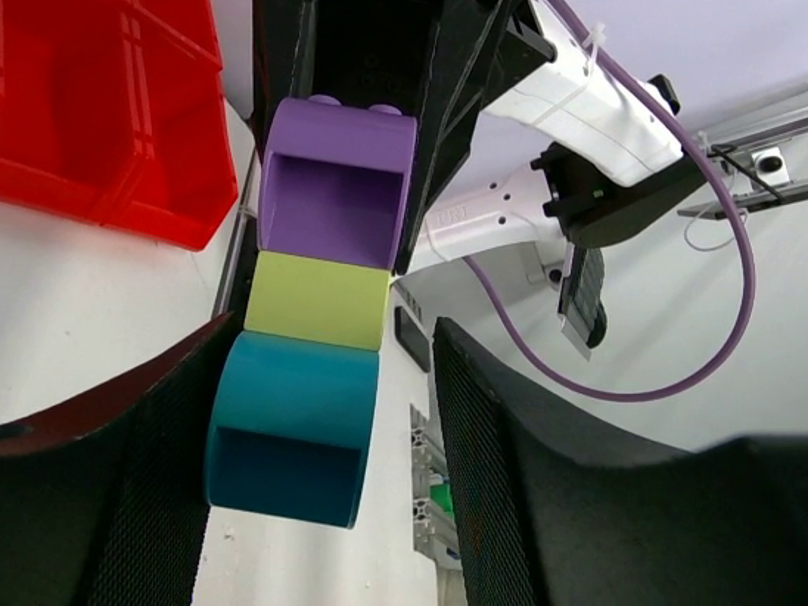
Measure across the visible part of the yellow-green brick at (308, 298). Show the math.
Physical size ~ 3.0 cm
Opposite edges: (252, 290), (386, 311)
Size in the image = sqrt((386 - 252)**2 + (311 - 290)**2) = 136 px
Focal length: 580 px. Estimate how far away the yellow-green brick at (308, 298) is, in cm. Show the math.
Distance = focal length * physical size / size in the image = 580 * 3.0 / 136 = 12.8 cm
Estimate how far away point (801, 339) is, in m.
1.200
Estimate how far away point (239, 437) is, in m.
0.109
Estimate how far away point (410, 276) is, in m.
1.178
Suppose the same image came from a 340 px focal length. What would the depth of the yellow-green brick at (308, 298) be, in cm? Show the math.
Distance = focal length * physical size / size in the image = 340 * 3.0 / 136 = 7.5 cm
